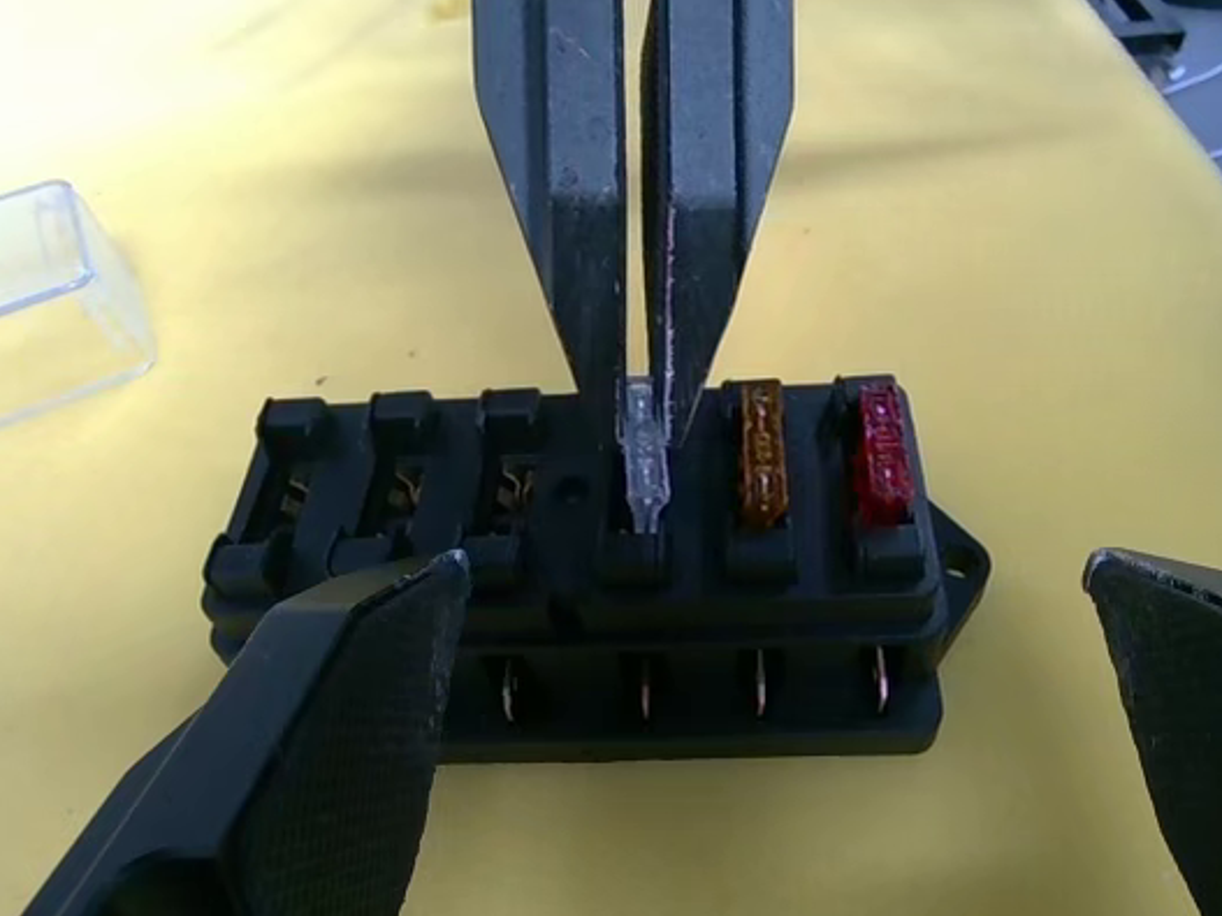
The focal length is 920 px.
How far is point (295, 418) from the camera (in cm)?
12.6
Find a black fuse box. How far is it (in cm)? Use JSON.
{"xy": [708, 636], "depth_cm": 10.6}
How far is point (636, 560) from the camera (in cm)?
10.3
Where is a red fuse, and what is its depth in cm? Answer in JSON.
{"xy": [884, 474], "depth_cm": 10.8}
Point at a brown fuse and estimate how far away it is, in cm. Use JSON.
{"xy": [761, 464], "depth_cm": 10.9}
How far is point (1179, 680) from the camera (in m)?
0.083
